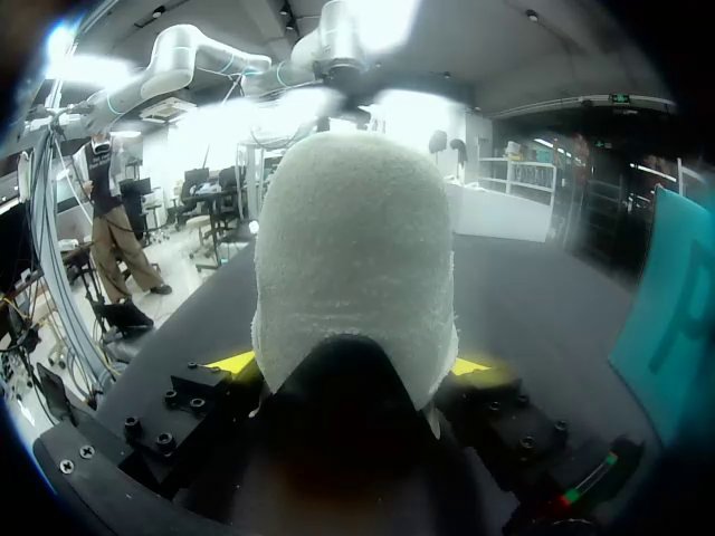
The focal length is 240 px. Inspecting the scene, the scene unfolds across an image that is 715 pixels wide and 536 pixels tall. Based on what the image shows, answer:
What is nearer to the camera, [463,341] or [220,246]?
[463,341]

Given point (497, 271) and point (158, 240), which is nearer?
point (497, 271)

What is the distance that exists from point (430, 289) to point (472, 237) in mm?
431

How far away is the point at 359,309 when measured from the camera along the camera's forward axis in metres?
0.067

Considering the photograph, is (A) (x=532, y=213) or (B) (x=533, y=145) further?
(B) (x=533, y=145)

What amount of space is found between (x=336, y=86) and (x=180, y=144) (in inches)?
203.44

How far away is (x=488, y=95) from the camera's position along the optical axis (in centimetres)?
324.2

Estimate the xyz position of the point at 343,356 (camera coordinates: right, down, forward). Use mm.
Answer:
(-2, 24, 64)

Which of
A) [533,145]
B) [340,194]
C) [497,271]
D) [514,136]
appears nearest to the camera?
[340,194]

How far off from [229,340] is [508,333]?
22.0 cm

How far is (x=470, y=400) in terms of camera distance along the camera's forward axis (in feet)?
0.210

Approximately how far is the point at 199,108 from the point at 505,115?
6212mm

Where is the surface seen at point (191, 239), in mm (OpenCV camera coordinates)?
(-2535, -498, 3147)

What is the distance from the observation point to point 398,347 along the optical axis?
6.9 centimetres

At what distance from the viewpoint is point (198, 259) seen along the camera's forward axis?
2.323m

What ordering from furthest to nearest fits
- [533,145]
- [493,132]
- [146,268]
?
[493,132], [533,145], [146,268]

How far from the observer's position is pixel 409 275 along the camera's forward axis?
0.069 metres

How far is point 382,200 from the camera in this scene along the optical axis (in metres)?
0.066

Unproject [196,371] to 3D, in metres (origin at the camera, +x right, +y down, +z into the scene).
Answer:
(-0.058, 0.038, 0.069)

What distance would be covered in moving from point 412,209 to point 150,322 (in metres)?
1.106

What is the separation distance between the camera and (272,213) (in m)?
0.072

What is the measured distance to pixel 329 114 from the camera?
35.7 centimetres

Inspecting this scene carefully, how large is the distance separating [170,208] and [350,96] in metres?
5.058
